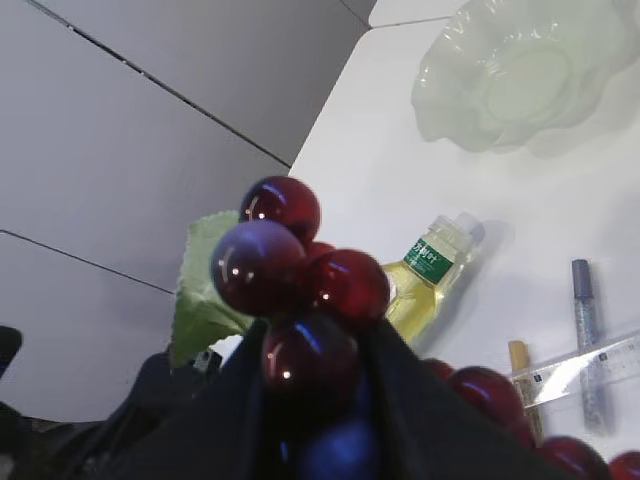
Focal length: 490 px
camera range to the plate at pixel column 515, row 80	547 mm
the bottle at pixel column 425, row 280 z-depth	480 mm
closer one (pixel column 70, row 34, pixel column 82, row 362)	pixel column 70, row 34
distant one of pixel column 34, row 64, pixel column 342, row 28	pixel column 342, row 28
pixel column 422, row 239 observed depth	486 mm
